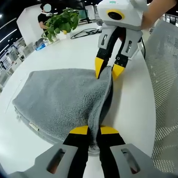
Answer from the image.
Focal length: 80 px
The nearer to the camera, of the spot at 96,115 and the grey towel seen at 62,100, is the spot at 96,115.
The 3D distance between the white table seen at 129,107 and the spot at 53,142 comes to 158mm.
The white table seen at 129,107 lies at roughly 129mm from the camera.
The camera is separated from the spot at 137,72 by 174mm.
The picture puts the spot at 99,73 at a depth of 171mm.
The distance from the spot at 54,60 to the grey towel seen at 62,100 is 262mm.
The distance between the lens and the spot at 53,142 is 111mm.
